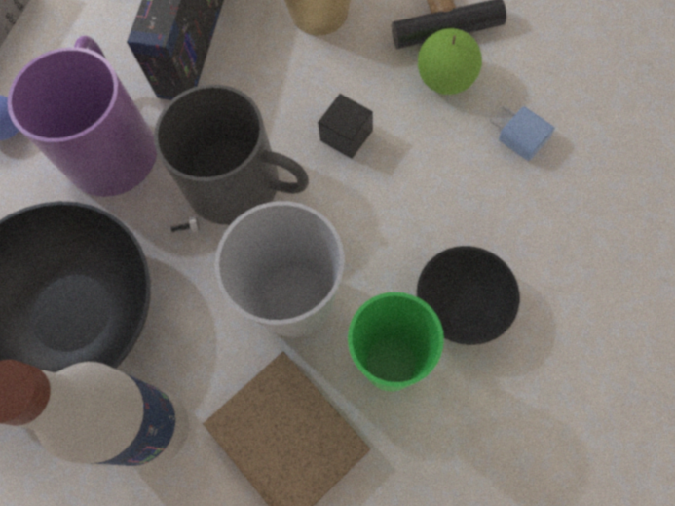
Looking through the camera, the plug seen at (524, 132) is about 58.7 centimeters away.
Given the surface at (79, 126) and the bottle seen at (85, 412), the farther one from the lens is the surface at (79, 126).
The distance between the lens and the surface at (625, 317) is 54.8 centimeters.
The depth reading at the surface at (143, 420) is 42.7 centimeters.
